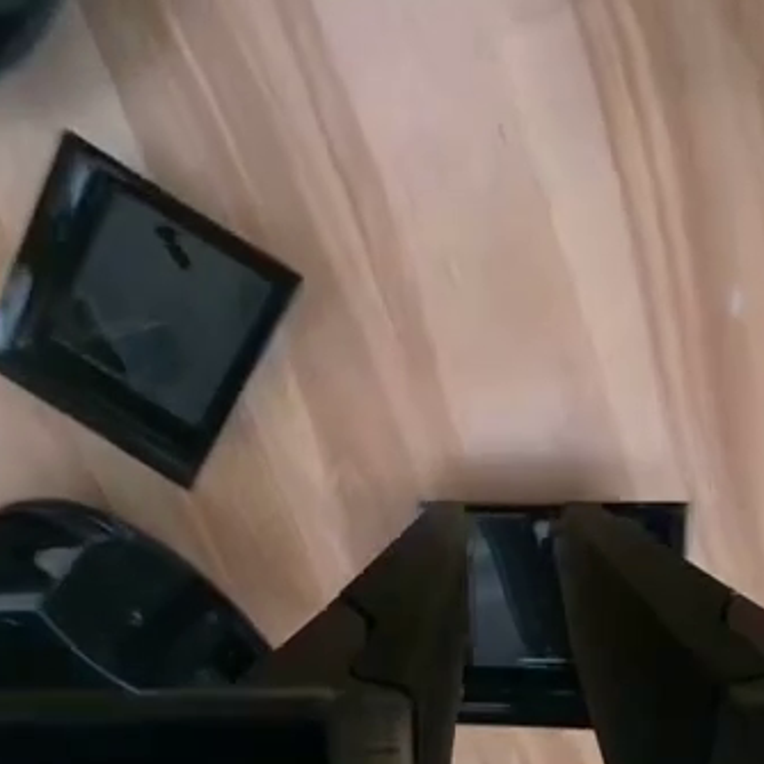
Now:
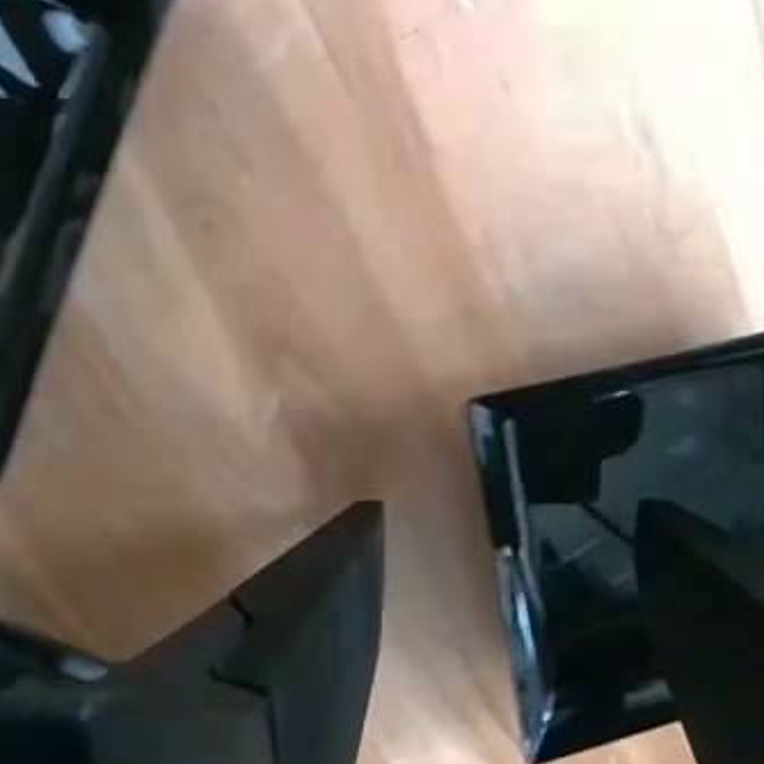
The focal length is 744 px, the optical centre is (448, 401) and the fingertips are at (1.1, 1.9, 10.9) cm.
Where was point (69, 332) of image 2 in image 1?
[241, 423]
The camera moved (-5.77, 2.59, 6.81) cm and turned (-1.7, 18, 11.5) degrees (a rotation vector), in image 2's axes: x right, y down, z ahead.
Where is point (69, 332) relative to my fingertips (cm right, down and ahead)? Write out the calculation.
Match in image 1: (241, 423)
Lens distortion: small
Without the rotation = (241, 423) rotated by (1.7, -18, -11.5) degrees = (-35, 476)
Disparity in y = 476 - 332 = 144 px
Pixels from centre = 476 - 401 = 75 px
Depth = (focal length × move down - pixels from centre × move ahead) / disparity = (744 × 2.59 - 75 × 6.81) / 144 = (1926.96 - 510.75) / 144 = 1416.21 / 144 = 9.8 cm
Right of the camera = (x - centre x) × depth / focal length = (69 - 448) × 9.8 / 744 = -5.0 cm
Down from the camera = (y - centre y) × depth / focal length = (332 - 401) × 9.8 / 744 = -0.9 cm
Offset = (right, down, depth) - fingertips = (-5.0, -0.9, 9.8) - (1.1, 1.9, 10.9) = (-6.1, -2.8, -1.1) cm
Would the fingertips close on that exact spot? no
